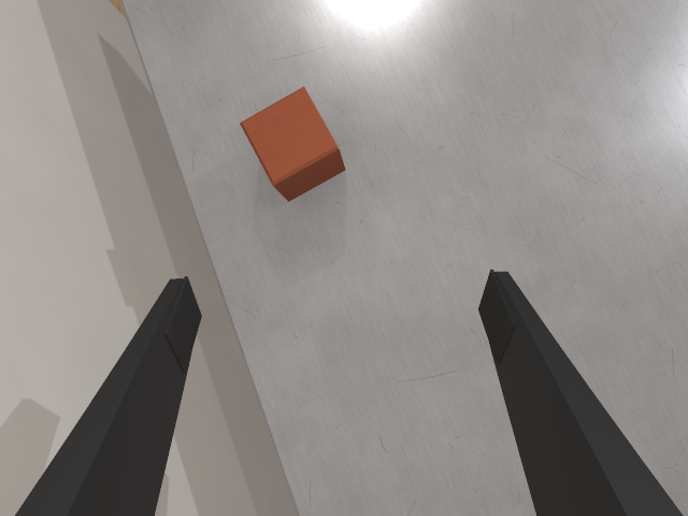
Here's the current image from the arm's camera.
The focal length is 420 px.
distance camera to the spot at <315, 65> ... 21.0 centimetres.
distance the spot at <28, 239> to the block located at <294, 144> ... 12.8 centimetres.
estimated 3D distance, the spot at <256, 205> to the spot at <315, 65> ... 7.7 centimetres.
lens-to-block located at <294, 144> distance ... 17.4 centimetres.
nearer of the spot at <256, 205> and the spot at <143, 110> ... The spot at <256, 205>.
shallower of the spot at <100, 254> and the spot at <28, 239> ... The spot at <28, 239>.
distance from camera to the spot at <498, 191> ... 19.5 centimetres.
depth at the spot at <226, 482> ... 27.2 centimetres.
